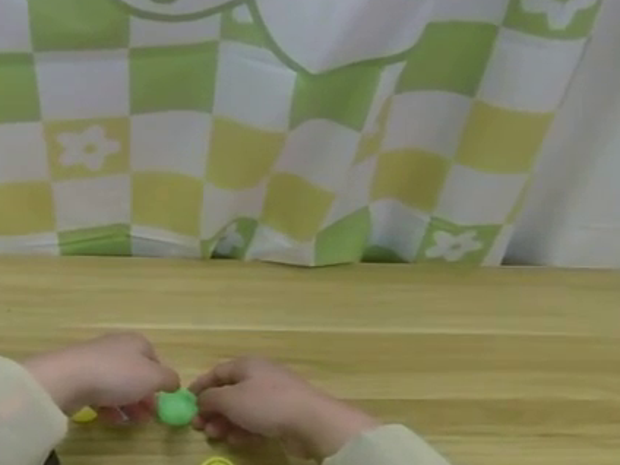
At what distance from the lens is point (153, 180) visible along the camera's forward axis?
65.3cm

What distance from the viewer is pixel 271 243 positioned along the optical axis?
70.9 centimetres

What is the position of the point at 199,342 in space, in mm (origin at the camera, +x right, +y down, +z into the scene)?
(-97, 108, 615)

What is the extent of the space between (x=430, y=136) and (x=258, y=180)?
0.160 m

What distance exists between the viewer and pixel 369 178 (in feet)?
2.334

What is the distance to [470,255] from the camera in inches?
30.22

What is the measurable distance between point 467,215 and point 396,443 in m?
0.355

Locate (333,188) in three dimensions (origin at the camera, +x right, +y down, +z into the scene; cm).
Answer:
(1.9, -4.3, 63.9)

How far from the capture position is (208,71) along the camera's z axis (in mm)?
587

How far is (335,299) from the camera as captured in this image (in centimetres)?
70.4

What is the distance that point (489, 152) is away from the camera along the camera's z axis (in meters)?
0.668

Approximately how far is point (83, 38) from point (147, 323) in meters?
0.275

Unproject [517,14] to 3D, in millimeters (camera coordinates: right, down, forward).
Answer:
(155, -183, 579)

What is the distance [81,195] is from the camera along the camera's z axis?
64.5cm

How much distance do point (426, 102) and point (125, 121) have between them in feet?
0.857

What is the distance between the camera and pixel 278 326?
65.8cm
